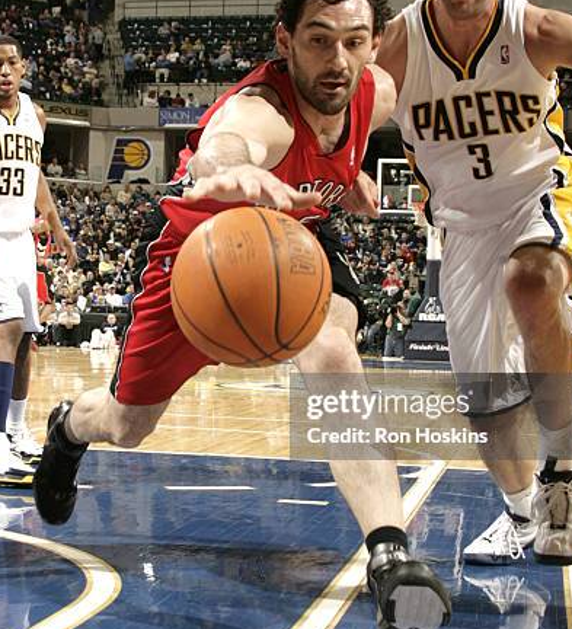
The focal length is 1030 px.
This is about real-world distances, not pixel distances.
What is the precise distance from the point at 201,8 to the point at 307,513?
29.3 m

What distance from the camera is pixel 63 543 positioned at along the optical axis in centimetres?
388

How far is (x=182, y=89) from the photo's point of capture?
30758mm

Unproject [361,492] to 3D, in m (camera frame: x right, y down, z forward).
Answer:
(0.20, 0.47, 2.72)

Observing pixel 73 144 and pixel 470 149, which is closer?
pixel 470 149

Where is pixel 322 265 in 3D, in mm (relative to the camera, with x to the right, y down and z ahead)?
(88, -119, 2502)

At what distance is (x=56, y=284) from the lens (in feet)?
67.1

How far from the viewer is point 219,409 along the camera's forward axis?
905 centimetres

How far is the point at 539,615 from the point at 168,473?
8.74 ft

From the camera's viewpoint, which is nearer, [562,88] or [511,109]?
[511,109]

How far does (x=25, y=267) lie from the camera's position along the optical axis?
5.37m

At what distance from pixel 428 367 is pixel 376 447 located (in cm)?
1224

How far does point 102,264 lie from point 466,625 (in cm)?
1991

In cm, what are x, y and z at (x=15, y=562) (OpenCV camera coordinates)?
(-94, 86, 357)

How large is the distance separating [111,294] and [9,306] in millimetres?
15750

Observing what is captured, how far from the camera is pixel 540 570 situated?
3.82 metres

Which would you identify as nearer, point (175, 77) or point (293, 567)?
point (293, 567)

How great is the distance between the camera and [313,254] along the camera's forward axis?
2.46 metres

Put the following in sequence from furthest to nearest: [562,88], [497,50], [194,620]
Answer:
[562,88] > [497,50] > [194,620]

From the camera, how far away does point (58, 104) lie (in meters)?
29.8

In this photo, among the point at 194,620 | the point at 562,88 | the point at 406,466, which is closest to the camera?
the point at 194,620

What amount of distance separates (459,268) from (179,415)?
192 inches

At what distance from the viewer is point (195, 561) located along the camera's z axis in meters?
3.72
